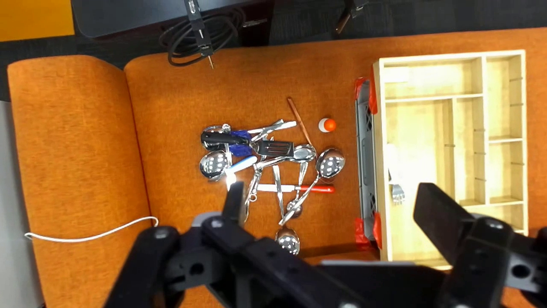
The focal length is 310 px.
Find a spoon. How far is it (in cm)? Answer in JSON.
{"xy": [331, 161], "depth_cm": 76.2}
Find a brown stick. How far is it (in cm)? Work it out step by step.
Pixel: (289, 99)
Opposite edges: (288, 97), (310, 144)
Span in pixels = √((310 − 288)² + (144 − 97)²) = 52 px
Real span ≈ 12.7 cm
Depth = focal length × real span ÷ span in pixels = 310 × 12.7 ÷ 52 = 75.7 cm
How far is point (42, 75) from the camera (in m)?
0.615
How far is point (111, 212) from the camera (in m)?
0.678
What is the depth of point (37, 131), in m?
0.622
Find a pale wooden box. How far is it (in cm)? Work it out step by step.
Pixel: (451, 116)
Opposite edges: (375, 161), (527, 158)
Span in pixels = √((527 − 375)² + (161 − 158)²) = 152 px
Real span ≈ 31.3 cm
Depth = focal length × real span ÷ span in pixels = 310 × 31.3 ÷ 152 = 63.8 cm
